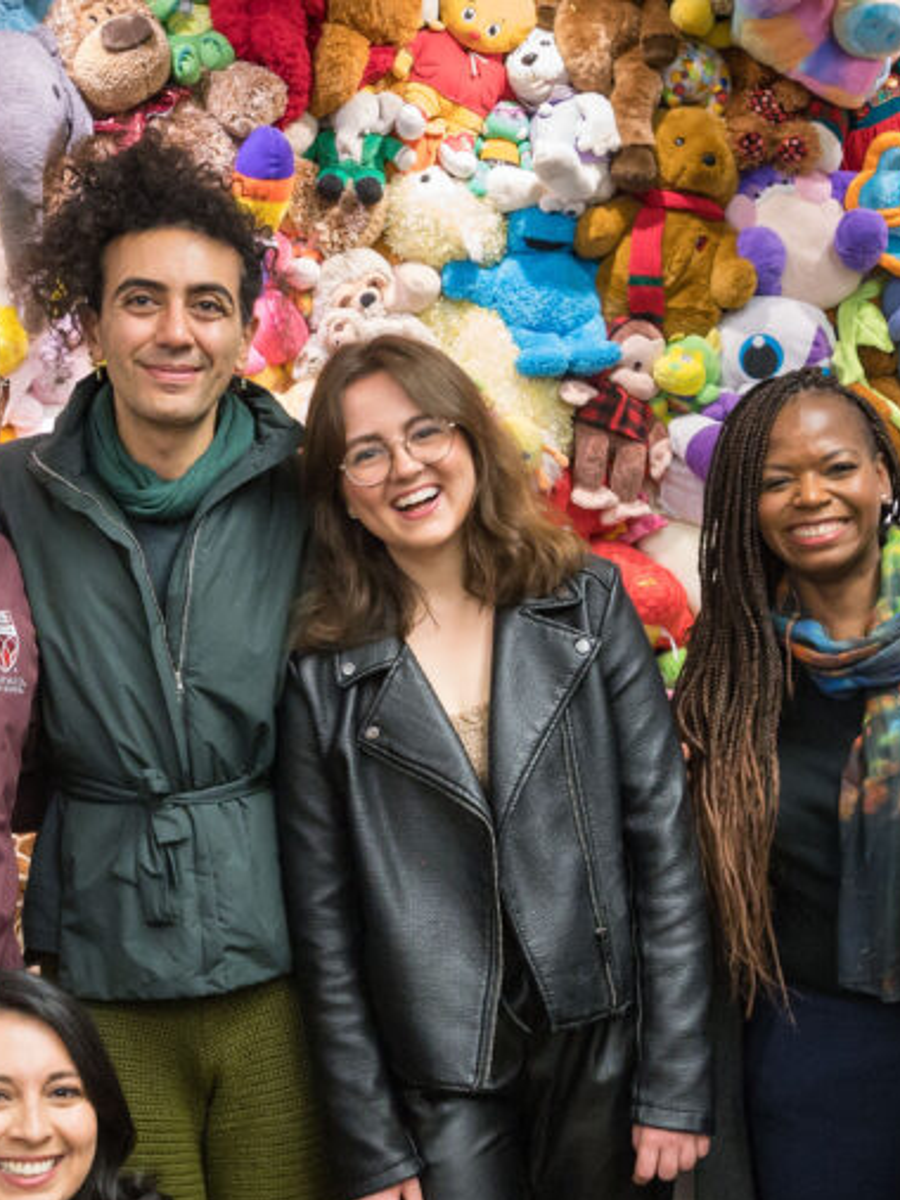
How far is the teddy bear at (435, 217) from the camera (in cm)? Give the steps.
Opposite edges: (385, 217), (504, 217)
Real size ≈ 18.1 cm
Size in the image = 504 − 385 = 119 px
Focal length ≈ 2100 px
Distance = focal length × real size / size in the image = 2100 × 18.1 / 119 = 319.4 cm
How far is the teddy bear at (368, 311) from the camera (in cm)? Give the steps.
Opposite edges: (307, 338), (434, 338)
Real size ≈ 19.3 cm
Size in the image = 434 − 307 = 127 px
Distance = focal length × real size / size in the image = 2100 × 19.3 / 127 = 319.1 cm
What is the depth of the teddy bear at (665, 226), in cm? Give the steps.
Opposite edges: (672, 107), (672, 337)
Real size ≈ 35.8 cm
Size in the image = 337 − 107 = 230 px
Distance = focal length × real size / size in the image = 2100 × 35.8 / 230 = 326.9 cm
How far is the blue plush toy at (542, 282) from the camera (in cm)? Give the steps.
Opposite edges: (520, 209), (586, 377)
Real size ≈ 28.0 cm
Size in the image = √((586 − 520)² + (377 − 209)²) = 180 px
Distance = focal length × real size / size in the image = 2100 × 28.0 / 180 = 326.7 cm
